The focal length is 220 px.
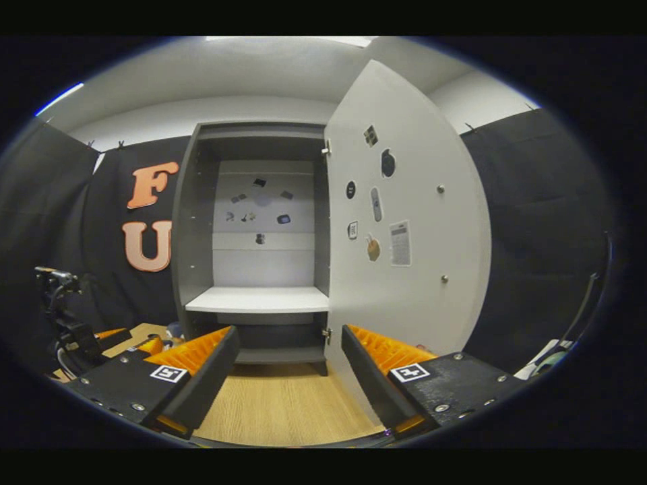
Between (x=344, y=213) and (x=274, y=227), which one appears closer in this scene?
(x=344, y=213)

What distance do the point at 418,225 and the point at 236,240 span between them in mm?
710

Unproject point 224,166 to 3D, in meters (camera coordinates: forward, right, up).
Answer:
(0.756, -0.394, 0.359)

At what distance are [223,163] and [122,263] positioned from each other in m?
0.825

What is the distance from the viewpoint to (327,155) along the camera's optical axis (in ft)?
1.791

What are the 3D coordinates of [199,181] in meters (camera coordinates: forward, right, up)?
(0.543, -0.365, 0.215)

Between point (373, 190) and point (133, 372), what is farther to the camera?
point (373, 190)

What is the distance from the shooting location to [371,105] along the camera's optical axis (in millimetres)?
275

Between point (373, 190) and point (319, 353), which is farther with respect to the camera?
point (319, 353)

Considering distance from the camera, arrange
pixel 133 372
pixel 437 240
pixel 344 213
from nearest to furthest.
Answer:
1. pixel 133 372
2. pixel 437 240
3. pixel 344 213

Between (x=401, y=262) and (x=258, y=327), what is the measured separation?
29.36 inches

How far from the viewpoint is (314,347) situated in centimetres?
63.6

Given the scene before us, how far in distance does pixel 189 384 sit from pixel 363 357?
0.089m

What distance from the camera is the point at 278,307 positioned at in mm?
514

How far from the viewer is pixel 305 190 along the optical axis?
0.853 metres

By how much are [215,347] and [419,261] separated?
0.200 m

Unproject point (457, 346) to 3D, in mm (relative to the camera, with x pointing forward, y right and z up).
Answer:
(137, 120, -97)

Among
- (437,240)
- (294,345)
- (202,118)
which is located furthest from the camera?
(202,118)

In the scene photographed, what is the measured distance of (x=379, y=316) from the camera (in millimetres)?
279

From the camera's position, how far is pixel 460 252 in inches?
5.98

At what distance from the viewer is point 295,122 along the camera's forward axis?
0.569 metres

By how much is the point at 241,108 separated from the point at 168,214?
100.0 centimetres

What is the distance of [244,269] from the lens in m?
0.777
